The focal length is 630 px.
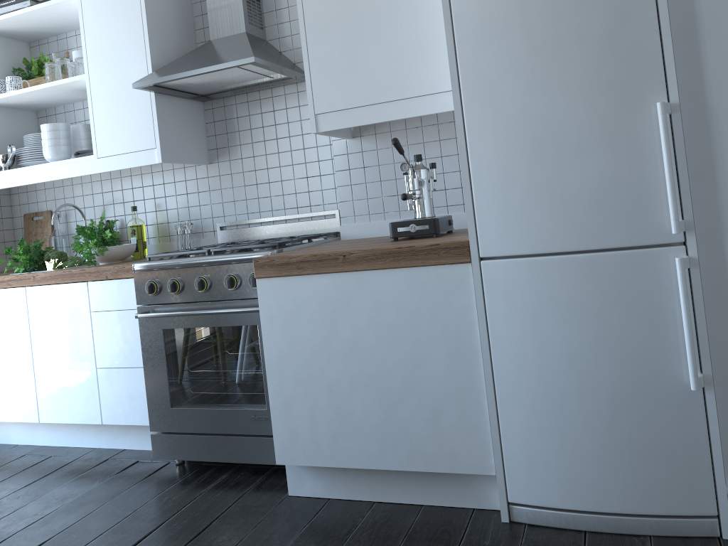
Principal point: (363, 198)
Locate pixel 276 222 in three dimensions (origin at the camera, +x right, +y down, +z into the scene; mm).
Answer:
(-438, 123, 3149)

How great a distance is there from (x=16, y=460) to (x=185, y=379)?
1.13m

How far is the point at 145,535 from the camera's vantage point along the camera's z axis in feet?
6.91

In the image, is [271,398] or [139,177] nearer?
[271,398]

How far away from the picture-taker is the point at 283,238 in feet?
9.68

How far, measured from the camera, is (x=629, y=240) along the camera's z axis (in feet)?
5.79

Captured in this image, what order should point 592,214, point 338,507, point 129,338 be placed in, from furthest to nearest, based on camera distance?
point 129,338
point 338,507
point 592,214

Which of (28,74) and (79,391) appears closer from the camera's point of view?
(79,391)

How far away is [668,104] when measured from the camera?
1716mm

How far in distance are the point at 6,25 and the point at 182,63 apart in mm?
1294

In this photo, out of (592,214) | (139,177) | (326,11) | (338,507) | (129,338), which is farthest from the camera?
(139,177)

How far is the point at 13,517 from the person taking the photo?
2.37 meters

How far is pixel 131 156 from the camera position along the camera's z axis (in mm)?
2998

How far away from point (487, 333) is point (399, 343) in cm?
29

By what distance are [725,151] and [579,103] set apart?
421mm

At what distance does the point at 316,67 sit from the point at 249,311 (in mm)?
983

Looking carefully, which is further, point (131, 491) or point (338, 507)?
point (131, 491)

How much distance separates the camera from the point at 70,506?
7.88ft

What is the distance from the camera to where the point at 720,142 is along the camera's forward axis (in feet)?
5.77

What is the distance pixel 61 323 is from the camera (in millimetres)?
3011

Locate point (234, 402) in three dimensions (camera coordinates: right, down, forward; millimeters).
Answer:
(-518, 815, 2498)

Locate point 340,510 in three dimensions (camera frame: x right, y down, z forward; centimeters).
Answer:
(-8, 106, 213)

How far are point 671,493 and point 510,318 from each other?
25.0 inches
